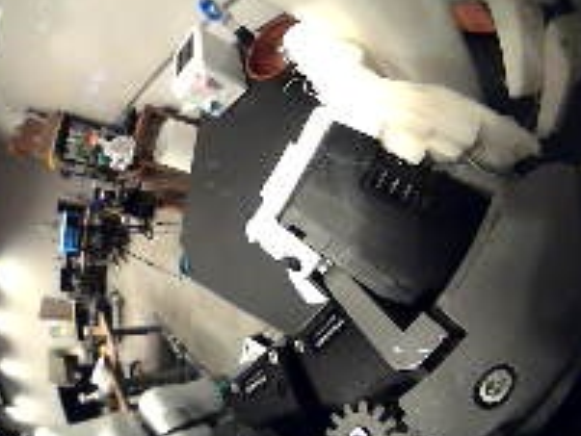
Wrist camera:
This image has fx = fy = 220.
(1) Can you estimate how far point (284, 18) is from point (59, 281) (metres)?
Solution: Around 6.863 metres.
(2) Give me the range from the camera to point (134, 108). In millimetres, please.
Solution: Maybe 1130 millimetres.
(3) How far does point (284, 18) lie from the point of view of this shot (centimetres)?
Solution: 38.9 centimetres from the camera.
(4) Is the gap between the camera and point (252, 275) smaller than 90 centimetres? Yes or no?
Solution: Yes.
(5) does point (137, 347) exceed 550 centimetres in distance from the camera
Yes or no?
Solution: No.
